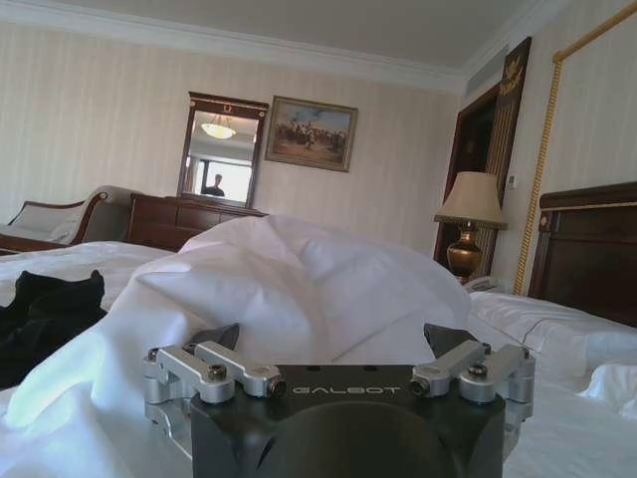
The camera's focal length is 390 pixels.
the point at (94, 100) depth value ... 3.62 metres
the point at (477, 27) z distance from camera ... 2.87 metres
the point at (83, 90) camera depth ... 3.62 metres
